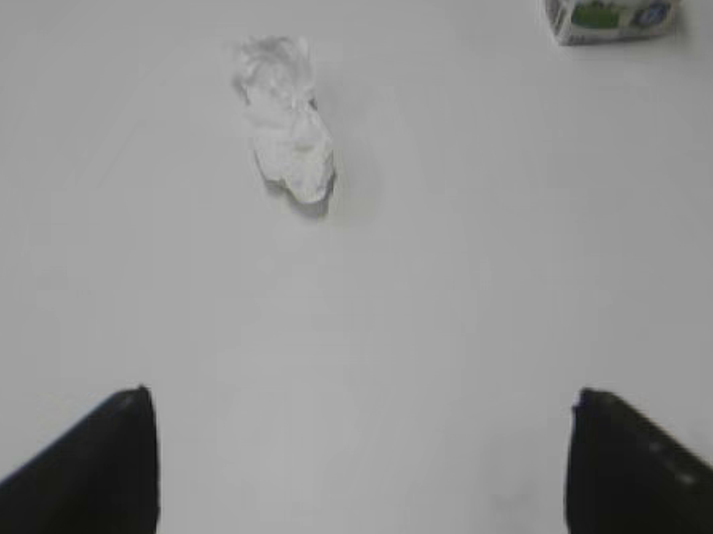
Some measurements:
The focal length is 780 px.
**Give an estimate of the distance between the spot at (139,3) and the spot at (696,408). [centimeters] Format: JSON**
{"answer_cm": 37}

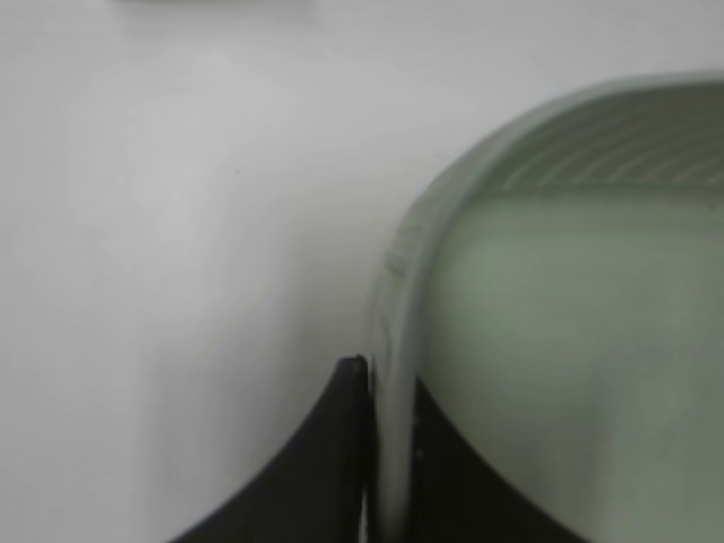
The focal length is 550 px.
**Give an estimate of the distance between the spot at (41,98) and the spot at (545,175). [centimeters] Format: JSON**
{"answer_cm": 17}

